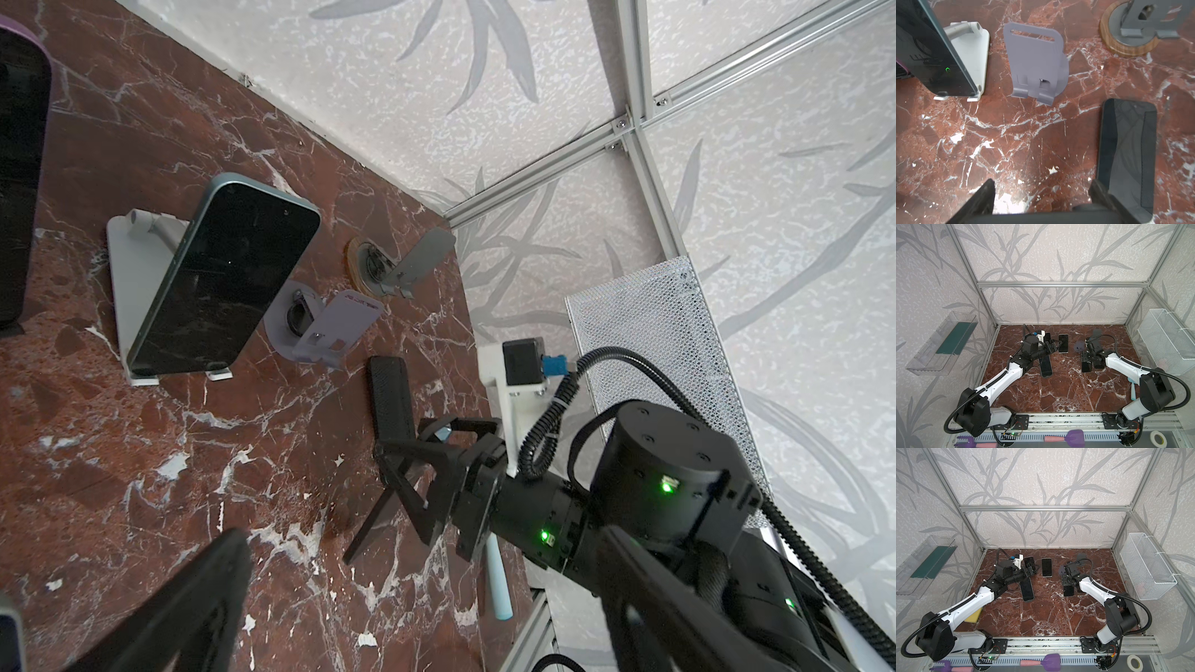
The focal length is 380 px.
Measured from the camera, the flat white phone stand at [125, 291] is 25.0cm away.
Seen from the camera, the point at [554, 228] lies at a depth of 76.4cm.
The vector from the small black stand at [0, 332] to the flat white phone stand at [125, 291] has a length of 7.3cm.
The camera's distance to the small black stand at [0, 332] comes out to 18.2cm.
